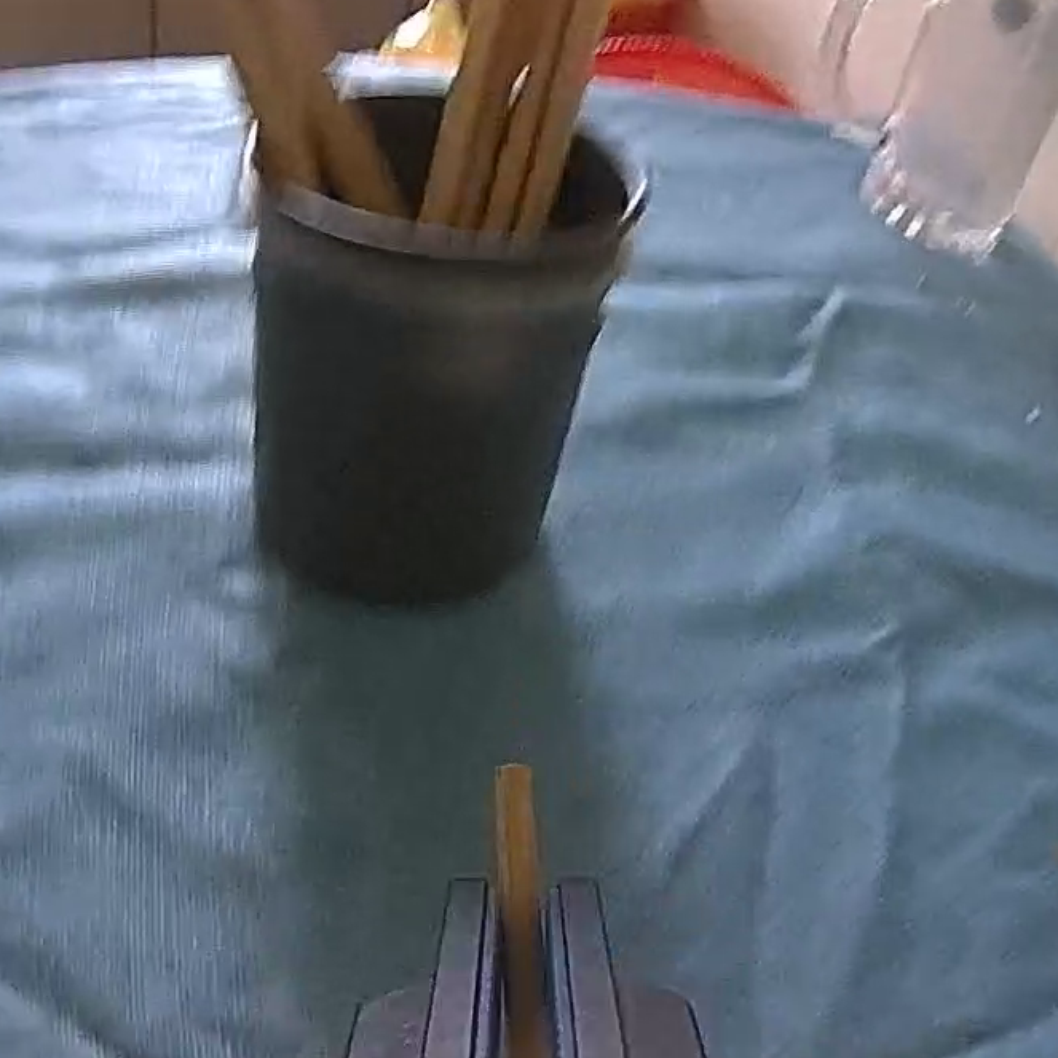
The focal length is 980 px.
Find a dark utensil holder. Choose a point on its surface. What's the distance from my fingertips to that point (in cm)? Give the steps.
Where the fingertips would meet: pixel (523, 910), depth ≈ 13.1 cm
Dark utensil holder: pixel (420, 358), depth ≈ 17.6 cm
Forward = object depth - fingertip depth = 17.6 - 13.1 = 4.5 cm
Right of the fingertips ≈ -1.9 cm
Down from the fingertips ≈ -9.0 cm
Total distance = √(forward² + right² + down²) = √(4.5² + (-1.9)² + (-9.0)²) = 10.2 cm
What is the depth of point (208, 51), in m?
1.172
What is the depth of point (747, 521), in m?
0.276
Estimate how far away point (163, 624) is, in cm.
22.0
